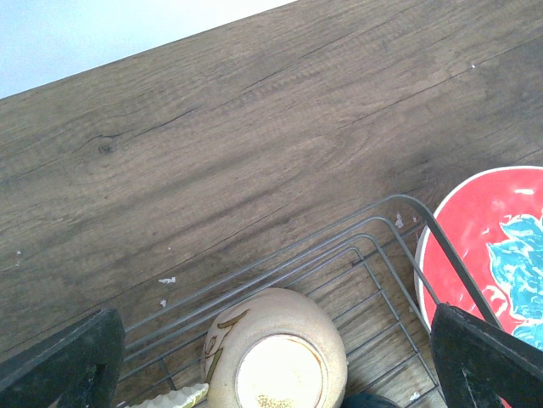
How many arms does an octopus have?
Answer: An octopus has eight arms.
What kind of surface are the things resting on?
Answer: They are on a brown surface with a wood-grain look.
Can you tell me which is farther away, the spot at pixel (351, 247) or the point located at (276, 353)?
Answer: the spot at pixel (351, 247)
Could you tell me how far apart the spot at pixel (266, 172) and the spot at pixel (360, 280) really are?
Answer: approximately 14.0 centimetres
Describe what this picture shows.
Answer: Between two dark gripper fingers, a rounded beige ceramic piece sits in a grey wire rack, with a red dish with a blue design to the right.
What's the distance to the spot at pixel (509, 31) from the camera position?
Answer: approximately 42.2 centimetres
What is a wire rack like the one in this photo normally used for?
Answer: Holding or drying dishes
